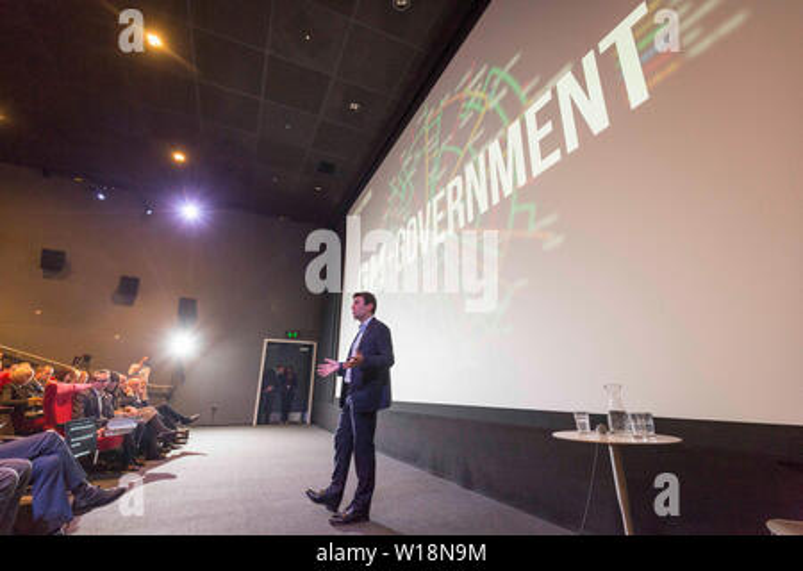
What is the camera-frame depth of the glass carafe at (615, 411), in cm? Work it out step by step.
Edge pixels: (614, 383), (618, 433)
True span across the view ≈ 20.0 cm
Apparent span = sqrt((618 - 614)^2 + (433 - 383)^2) = 50 px
Focal length ≈ 390 px
Depth = focal length * true span / apparent span = 390 * 20.0 / 50 = 156.0 cm
